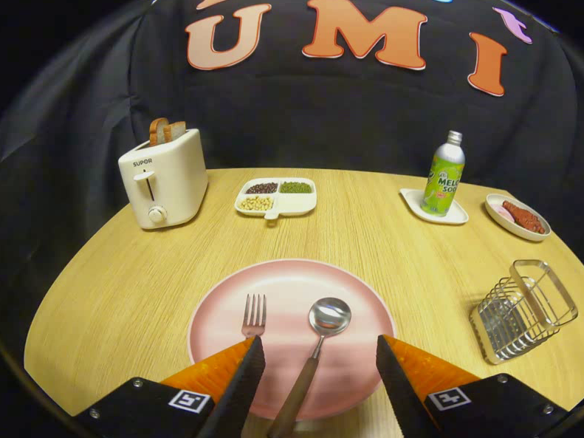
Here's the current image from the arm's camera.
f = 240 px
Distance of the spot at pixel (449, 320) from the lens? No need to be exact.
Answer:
8 inches
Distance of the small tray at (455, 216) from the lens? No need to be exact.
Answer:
16 inches
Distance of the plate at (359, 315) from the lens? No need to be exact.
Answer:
9 inches
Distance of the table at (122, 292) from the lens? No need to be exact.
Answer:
11 inches
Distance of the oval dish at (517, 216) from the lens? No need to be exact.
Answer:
15 inches
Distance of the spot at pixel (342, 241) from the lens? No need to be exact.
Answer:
14 inches
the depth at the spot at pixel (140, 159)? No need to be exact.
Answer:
13 inches
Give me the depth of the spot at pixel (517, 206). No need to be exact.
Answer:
17 inches
